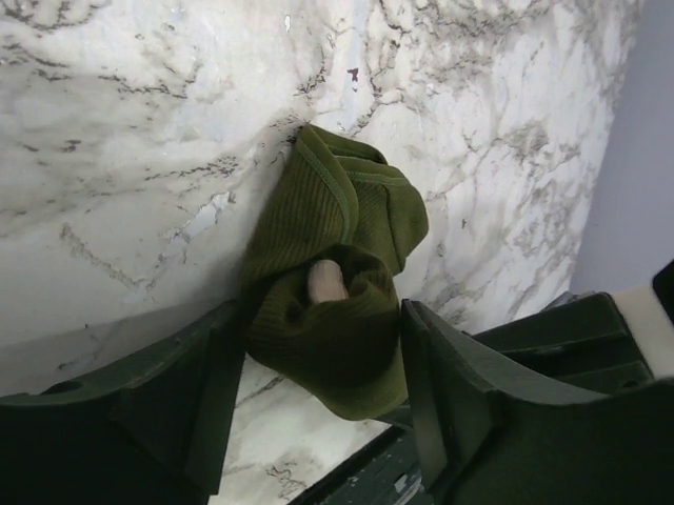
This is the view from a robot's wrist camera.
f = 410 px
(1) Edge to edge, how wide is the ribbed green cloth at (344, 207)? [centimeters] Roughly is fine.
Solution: 5
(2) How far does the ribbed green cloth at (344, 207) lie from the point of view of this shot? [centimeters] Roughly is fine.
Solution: 15
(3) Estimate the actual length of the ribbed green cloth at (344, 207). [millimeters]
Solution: 98
